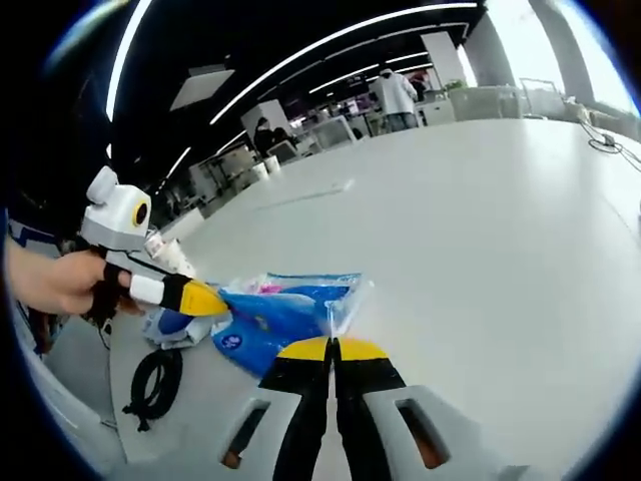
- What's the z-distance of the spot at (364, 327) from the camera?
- 14.0 centimetres.
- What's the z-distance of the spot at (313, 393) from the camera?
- 6.0 centimetres.
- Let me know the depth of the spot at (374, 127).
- 300.5 centimetres.
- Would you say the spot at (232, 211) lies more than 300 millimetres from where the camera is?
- Yes.
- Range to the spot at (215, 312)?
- 16.5 centimetres.
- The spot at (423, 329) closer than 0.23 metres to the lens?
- Yes.
